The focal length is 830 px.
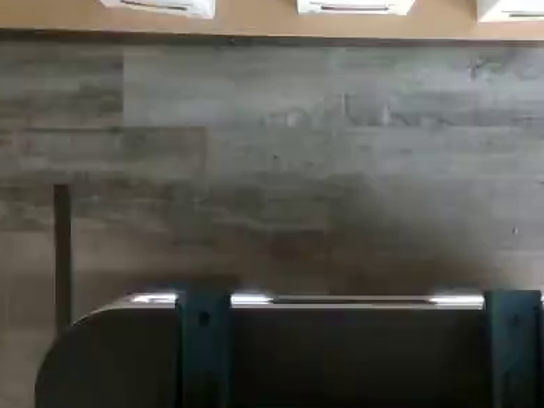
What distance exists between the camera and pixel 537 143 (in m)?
0.980

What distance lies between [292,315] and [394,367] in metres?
0.090

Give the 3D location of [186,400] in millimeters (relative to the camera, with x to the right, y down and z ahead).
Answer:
(-65, 149, 642)

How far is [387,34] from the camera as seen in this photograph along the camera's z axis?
0.918m

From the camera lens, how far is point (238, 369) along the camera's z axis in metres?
0.661

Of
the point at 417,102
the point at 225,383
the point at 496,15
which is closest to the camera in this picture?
the point at 225,383

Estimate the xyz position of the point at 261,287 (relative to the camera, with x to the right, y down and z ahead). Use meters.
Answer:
(-0.012, 0.100, 0.997)

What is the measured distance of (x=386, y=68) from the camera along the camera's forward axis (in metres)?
0.985

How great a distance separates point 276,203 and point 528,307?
1.333 feet

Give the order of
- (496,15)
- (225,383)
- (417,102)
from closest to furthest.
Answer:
(225,383) → (496,15) → (417,102)

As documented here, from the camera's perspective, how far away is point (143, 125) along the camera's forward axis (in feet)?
3.274

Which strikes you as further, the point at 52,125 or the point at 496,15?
the point at 52,125

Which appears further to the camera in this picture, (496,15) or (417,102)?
(417,102)

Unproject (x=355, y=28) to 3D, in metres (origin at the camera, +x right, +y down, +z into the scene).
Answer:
(0.093, -0.194, 0.919)

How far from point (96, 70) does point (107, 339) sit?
0.435m

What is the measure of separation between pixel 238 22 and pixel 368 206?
26.2 cm

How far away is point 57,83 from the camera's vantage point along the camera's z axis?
1.001 meters

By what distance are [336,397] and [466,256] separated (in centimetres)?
38.5

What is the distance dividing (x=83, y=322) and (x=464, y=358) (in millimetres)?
300

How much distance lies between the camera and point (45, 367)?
669 millimetres

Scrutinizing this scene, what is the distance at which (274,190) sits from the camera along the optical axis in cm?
99.3

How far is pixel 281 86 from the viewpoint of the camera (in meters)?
0.991

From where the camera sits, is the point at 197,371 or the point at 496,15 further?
the point at 496,15
